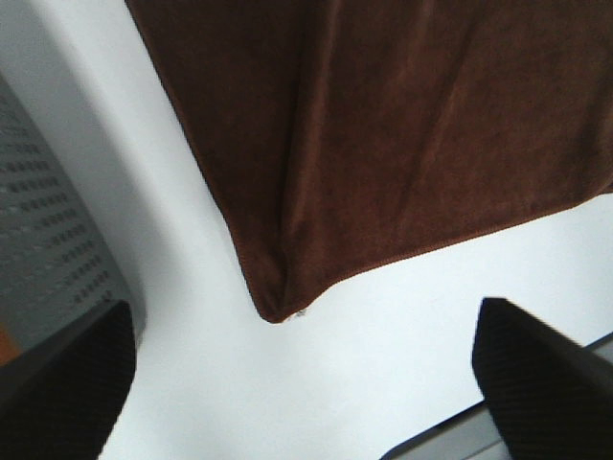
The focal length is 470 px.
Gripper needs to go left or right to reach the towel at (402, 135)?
right
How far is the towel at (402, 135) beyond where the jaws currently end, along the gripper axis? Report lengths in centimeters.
22.9
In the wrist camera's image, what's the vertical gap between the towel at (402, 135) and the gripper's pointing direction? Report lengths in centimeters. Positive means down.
-0.2
